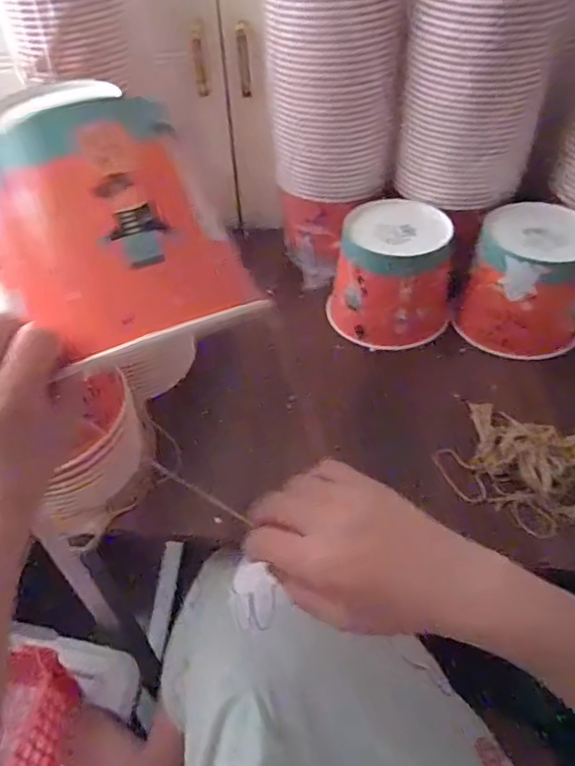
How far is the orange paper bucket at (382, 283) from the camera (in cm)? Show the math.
Opposite edges: (390, 198), (390, 350)
True size ≈ 20.2 cm
Apparent size = 350 - 198 = 152 px
Focal length ≈ 560 px
Depth = focal length * true size / apparent size = 560 * 20.2 / 152 = 74.4 cm
